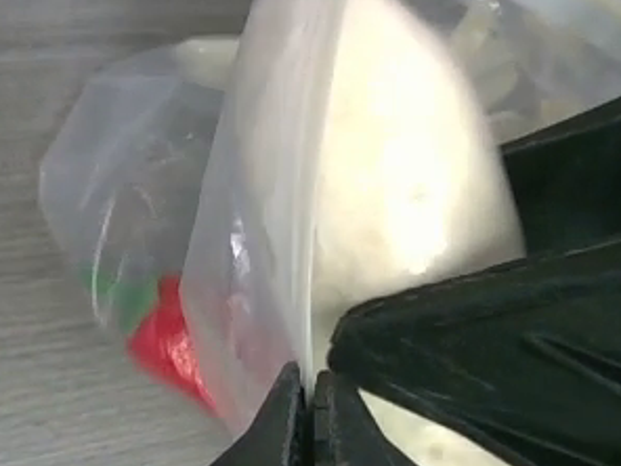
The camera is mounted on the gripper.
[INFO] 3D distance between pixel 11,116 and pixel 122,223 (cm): 4.3
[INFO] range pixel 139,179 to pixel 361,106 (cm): 11.7
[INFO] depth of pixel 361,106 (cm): 14.4
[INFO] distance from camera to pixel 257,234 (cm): 14.9
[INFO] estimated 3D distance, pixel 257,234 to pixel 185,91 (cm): 10.8
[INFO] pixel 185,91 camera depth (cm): 24.5
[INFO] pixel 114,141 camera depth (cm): 24.8
